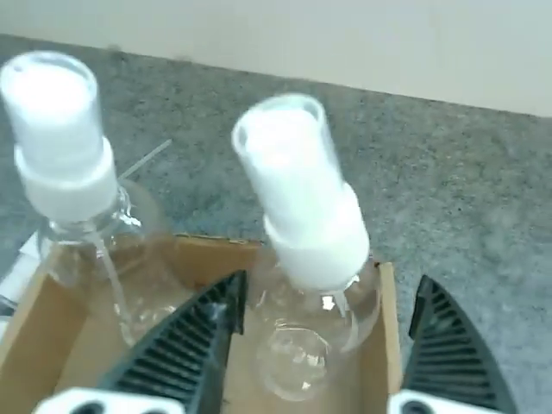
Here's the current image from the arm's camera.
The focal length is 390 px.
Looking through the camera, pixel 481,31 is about 25.7 cm away.
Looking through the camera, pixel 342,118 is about 28.9 cm away.
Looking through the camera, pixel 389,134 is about 28.0 cm away.
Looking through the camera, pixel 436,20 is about 25.8 cm away.
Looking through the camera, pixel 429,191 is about 25.1 cm away.
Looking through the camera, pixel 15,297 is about 19.1 cm away.
